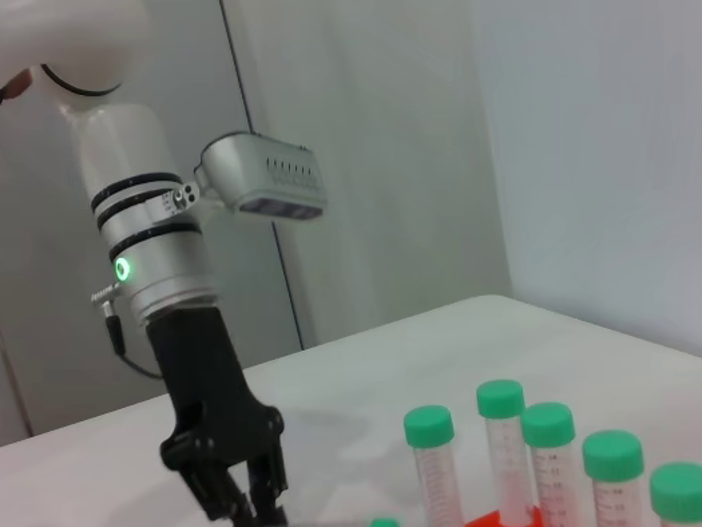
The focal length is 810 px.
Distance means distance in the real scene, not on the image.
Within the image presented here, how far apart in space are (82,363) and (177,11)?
809mm

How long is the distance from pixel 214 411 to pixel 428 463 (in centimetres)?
18.2

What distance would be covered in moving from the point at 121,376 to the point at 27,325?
0.231 metres

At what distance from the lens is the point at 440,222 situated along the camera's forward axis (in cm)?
121.4

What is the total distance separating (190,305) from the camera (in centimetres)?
47.2

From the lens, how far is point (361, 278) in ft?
5.019

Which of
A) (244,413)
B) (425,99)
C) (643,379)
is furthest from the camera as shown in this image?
(425,99)

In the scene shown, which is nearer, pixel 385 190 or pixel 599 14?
pixel 599 14

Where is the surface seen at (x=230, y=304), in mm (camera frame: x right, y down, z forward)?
(-282, 96, 1908)

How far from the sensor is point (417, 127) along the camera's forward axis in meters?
1.206

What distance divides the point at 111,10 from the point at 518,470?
34.0 cm

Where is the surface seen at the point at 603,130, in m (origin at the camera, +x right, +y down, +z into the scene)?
(0.218, -0.115, 0.695)

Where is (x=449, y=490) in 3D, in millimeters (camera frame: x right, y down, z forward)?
(38, 86, 310)

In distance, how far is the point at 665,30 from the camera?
607mm

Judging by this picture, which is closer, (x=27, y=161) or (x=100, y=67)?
(x=100, y=67)

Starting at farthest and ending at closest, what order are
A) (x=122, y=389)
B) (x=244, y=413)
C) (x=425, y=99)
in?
(x=122, y=389) → (x=425, y=99) → (x=244, y=413)

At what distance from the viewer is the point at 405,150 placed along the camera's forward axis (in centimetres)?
125.5

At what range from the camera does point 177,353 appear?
46.2 centimetres

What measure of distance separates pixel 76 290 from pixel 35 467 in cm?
117.8

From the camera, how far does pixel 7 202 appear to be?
174.9 centimetres

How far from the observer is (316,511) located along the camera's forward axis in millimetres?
546

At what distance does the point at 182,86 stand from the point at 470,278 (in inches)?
36.34
